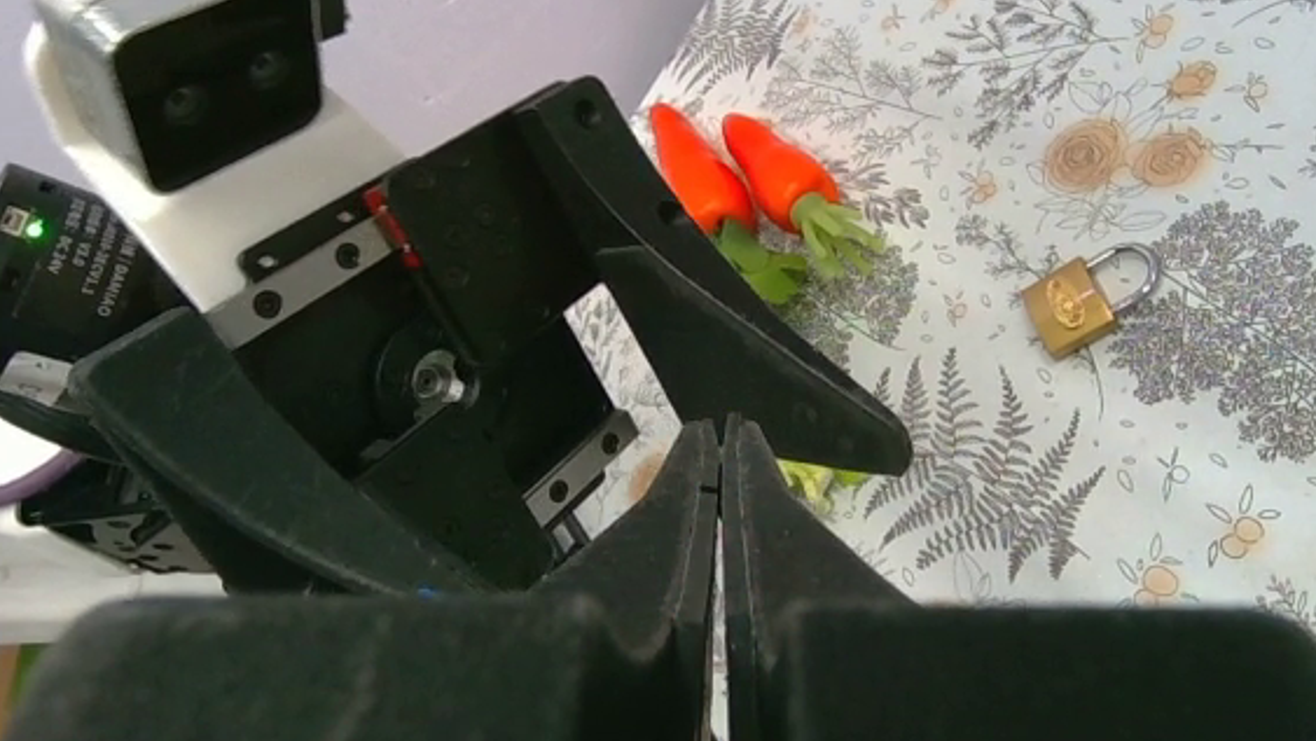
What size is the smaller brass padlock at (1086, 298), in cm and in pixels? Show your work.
Actual size ≈ 5.6 cm
Opposite edges: (1036, 324), (1157, 263)
Size in the image = √((1157 - 1036)² + (324 - 263)²) = 136 px
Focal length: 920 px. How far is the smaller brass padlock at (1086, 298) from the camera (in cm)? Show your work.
Distance = focal length · actual size / size in the image = 920 · 5.6 / 136 = 37.9 cm
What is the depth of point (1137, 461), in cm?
36.6
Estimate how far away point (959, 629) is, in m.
0.03
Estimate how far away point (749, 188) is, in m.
0.56
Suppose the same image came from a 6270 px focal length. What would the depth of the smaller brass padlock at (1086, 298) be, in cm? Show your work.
Distance = focal length · actual size / size in the image = 6270 · 5.6 / 136 = 258.2 cm
